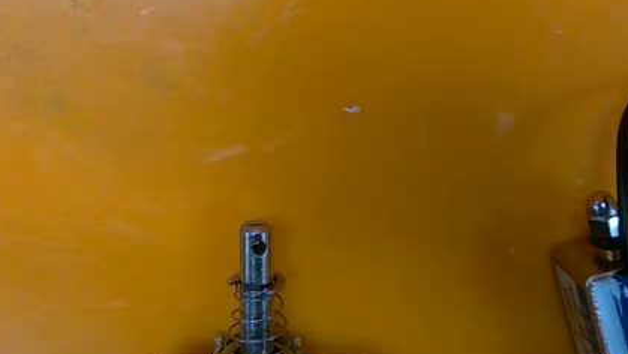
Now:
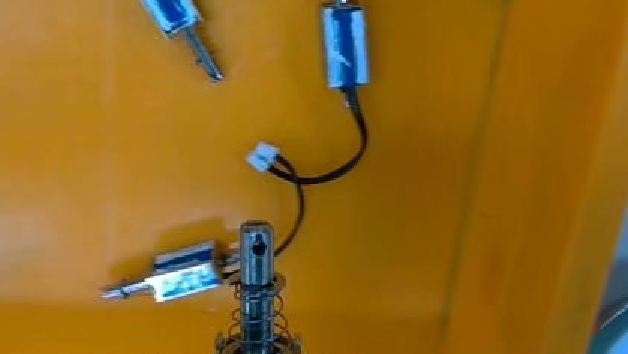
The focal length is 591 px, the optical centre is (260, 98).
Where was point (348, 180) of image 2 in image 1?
out of view
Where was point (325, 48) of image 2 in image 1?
out of view
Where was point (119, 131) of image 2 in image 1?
out of view
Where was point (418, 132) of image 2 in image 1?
out of view
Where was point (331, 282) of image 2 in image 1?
out of view
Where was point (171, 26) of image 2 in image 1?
out of view
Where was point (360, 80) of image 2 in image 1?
out of view
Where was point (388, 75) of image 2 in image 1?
out of view
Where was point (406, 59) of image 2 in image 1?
out of view
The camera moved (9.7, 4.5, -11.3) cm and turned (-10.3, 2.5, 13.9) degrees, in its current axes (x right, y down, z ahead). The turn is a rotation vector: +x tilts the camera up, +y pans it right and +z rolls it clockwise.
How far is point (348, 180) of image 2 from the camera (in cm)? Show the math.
Match in image 1: out of view, so can't triangulate
Depth ≈ 24.6 cm
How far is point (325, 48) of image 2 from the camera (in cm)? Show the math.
Match in image 1: out of view, so can't triangulate
Depth ≈ 22.3 cm
